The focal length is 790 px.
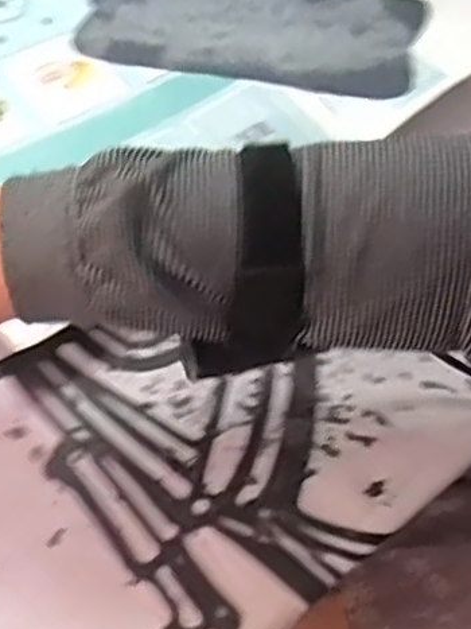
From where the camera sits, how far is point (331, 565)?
39.1 cm

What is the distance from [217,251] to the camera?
0.999ft

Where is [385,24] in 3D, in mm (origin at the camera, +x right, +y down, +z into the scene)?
(104, -201, 536)

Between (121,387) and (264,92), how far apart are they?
21.8cm

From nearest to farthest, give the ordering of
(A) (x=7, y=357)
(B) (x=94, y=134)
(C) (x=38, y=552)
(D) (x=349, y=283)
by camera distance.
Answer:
(D) (x=349, y=283)
(C) (x=38, y=552)
(A) (x=7, y=357)
(B) (x=94, y=134)

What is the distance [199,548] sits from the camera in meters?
0.392

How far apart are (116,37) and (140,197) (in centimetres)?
28.0

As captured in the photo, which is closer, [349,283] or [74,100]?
[349,283]

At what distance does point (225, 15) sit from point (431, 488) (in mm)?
342

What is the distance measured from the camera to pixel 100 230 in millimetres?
300

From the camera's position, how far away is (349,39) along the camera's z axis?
0.534 metres

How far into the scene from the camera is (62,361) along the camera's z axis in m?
0.428

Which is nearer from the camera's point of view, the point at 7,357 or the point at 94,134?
the point at 7,357

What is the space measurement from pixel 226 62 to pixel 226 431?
255mm

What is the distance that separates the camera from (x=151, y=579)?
384mm

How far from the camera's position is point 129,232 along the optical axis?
30.0 centimetres

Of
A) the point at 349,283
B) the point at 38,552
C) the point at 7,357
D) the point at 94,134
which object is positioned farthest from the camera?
the point at 94,134

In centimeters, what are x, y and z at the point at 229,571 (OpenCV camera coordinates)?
(-0.3, 12.2, 38.9)

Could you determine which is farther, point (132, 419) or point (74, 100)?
point (74, 100)

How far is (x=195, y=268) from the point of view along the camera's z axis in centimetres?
30.2

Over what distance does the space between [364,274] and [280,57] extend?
0.924 feet

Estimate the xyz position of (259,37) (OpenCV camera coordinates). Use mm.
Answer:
(16, -193, 539)

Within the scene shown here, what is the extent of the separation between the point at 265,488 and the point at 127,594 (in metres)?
0.083
